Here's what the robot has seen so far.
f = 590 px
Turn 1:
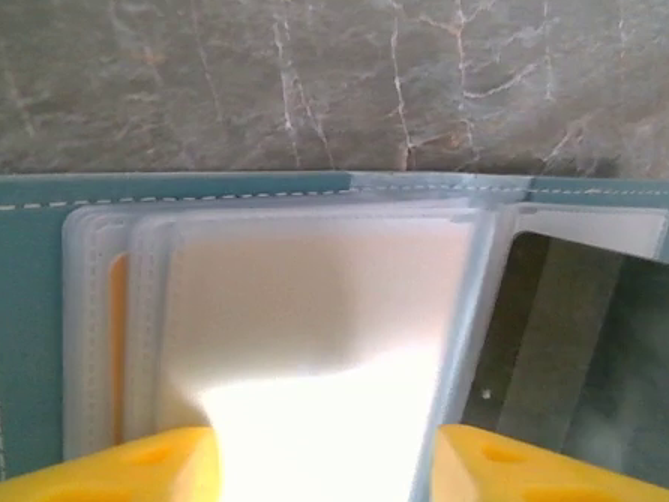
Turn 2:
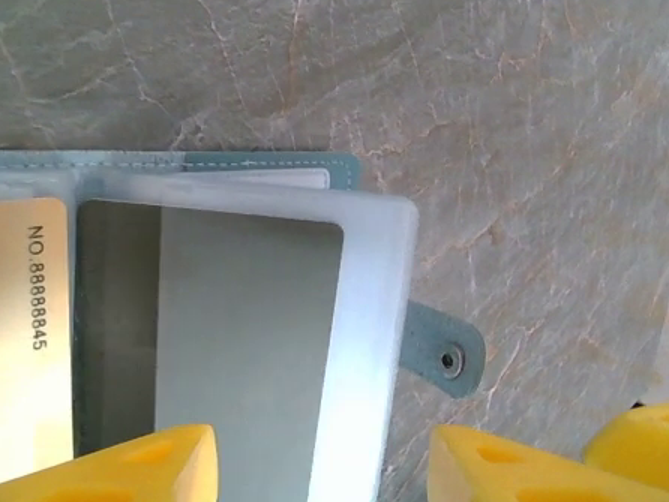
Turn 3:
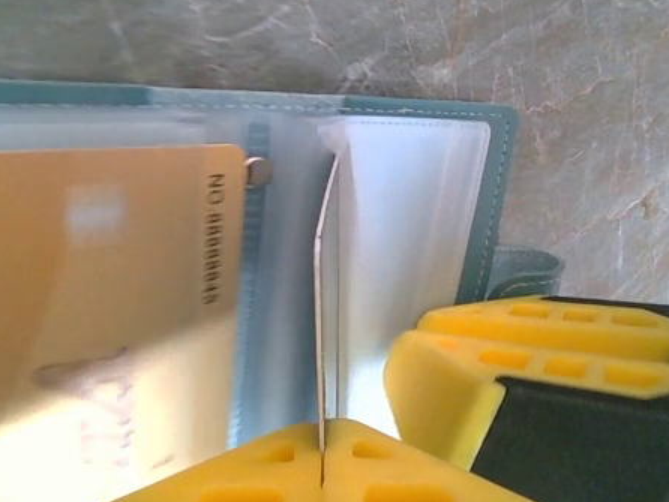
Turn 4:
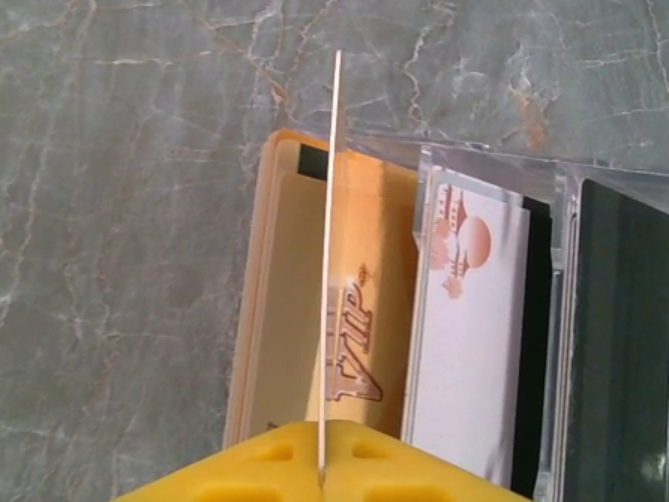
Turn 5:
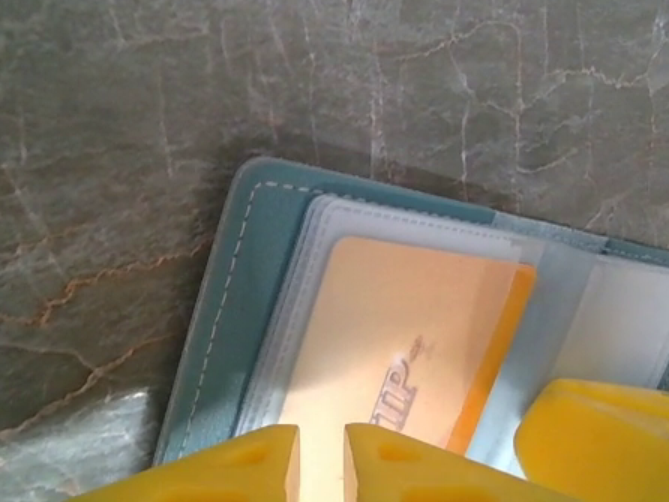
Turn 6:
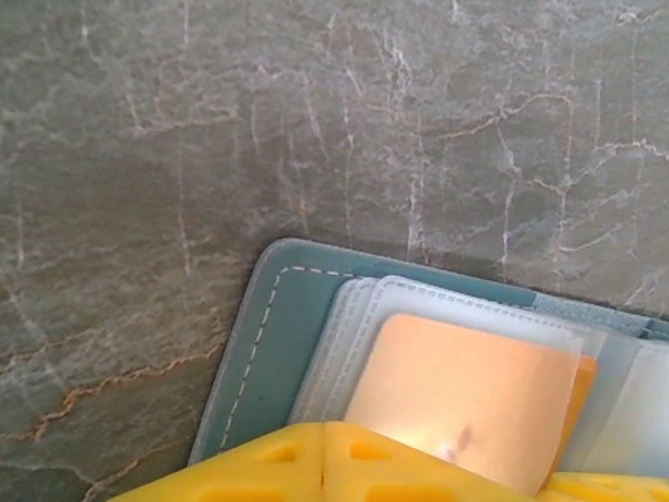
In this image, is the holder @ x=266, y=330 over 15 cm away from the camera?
no
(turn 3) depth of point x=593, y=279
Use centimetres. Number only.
22.8
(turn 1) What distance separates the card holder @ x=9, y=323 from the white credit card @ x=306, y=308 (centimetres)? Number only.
4.2
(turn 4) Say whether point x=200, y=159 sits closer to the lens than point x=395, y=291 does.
no
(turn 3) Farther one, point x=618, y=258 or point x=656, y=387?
point x=618, y=258
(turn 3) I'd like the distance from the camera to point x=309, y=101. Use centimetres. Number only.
12.0
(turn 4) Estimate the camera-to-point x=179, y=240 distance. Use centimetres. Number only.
20.7
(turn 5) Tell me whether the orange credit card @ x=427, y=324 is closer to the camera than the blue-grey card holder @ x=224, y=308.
no
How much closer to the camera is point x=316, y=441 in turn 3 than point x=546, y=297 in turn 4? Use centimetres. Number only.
7.1
